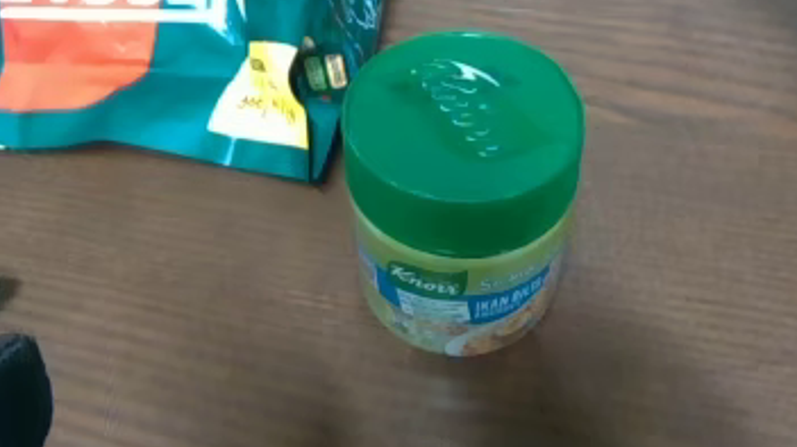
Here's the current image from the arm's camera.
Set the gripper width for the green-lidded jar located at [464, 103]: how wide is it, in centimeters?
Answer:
6.0 cm
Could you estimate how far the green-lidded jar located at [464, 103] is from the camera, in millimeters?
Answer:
200 mm
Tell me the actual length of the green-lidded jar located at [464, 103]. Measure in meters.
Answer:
0.099 m
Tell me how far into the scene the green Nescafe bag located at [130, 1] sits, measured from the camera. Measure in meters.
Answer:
0.291 m
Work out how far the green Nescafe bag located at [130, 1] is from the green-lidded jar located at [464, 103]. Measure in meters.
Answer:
0.159 m
